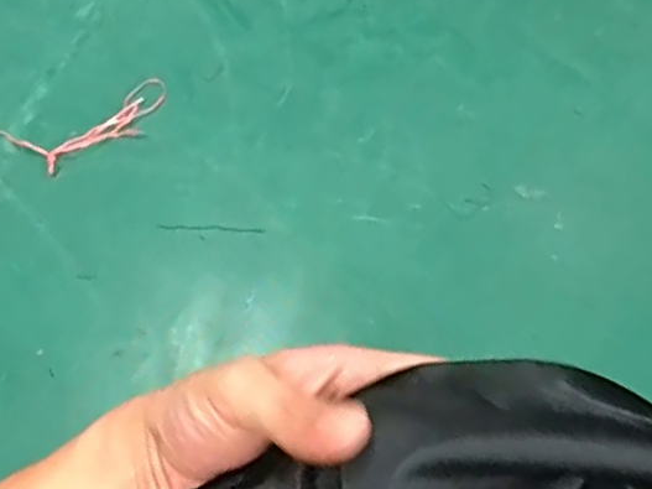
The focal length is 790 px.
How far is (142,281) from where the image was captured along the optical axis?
1033 mm

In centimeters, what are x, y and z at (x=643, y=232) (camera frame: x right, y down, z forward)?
(41.7, -1.6, 105.8)

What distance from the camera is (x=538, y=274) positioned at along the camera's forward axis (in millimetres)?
1031

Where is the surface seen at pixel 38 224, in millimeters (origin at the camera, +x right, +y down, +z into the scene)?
(-396, -27, 1071)

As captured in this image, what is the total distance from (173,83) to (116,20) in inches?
6.73

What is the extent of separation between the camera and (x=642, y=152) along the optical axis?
112.3 cm

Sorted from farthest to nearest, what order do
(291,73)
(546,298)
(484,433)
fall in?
(291,73)
(546,298)
(484,433)

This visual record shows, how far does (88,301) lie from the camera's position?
101.8 cm

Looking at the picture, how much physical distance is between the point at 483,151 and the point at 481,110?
0.074 m

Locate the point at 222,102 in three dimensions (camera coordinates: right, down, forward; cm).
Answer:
(-15.5, -21.3, 117.2)

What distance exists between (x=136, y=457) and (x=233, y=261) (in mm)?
711

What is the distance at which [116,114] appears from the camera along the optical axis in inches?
45.54

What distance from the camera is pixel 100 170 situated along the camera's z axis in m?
1.111

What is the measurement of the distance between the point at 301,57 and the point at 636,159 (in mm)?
509

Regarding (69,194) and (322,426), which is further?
(69,194)

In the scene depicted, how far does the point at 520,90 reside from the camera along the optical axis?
1162 mm

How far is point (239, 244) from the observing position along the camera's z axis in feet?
3.461

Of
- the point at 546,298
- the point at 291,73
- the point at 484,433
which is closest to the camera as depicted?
the point at 484,433

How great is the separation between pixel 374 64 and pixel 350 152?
17.4cm

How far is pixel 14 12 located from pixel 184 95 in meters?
0.351

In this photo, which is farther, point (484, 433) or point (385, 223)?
point (385, 223)

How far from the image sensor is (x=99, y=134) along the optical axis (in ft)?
3.729
